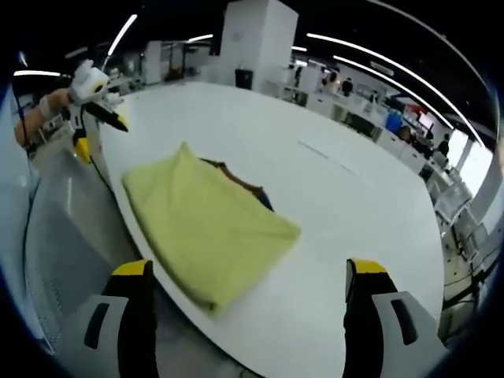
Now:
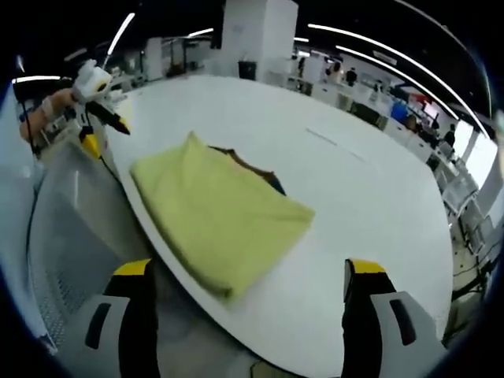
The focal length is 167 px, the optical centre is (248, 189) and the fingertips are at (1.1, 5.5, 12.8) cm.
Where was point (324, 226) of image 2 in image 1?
[310, 242]
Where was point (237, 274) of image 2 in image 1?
[223, 287]
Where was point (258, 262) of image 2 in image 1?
[243, 277]
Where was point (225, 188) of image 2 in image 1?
[214, 202]
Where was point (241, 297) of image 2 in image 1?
[225, 310]
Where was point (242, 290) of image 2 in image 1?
[227, 304]
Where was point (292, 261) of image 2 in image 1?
[277, 277]
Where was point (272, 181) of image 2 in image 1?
[261, 196]
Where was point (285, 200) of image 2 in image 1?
[272, 216]
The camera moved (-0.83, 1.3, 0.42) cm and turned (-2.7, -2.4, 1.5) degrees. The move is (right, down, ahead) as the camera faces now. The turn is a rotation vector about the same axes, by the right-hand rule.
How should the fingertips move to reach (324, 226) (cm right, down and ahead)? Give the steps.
Match in image 1: (310, 242)
Lens distortion: small
With the camera's turn undone = (310, 242) rotated by (2.7, 2.4, -1.5) degrees = (318, 233)
Shift in y = 233 - 226 = 7 px, too small to triangulate
Depth: about 26.4 cm
Right of the camera: about 13.0 cm
Down from the camera: about 6.5 cm
From the fingertips = (right, down, depth) - fingertips = (13.0, 6.5, 26.4) - (1.1, 5.5, 12.8) = (11.9, 1.0, 13.6) cm
Would the fingertips close on that exact spot? no
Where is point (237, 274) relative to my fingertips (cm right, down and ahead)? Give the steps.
Match in image 1: (223, 287)
Lens distortion: too large to triangulate
Depth: about 20.0 cm
Right of the camera: about -1.5 cm
Down from the camera: about 11.3 cm
From the fingertips = (right, down, depth) - fingertips = (-1.5, 11.3, 20.0) - (1.1, 5.5, 12.8) = (-2.6, 5.8, 7.2) cm
Would the fingertips close on that exact spot? no
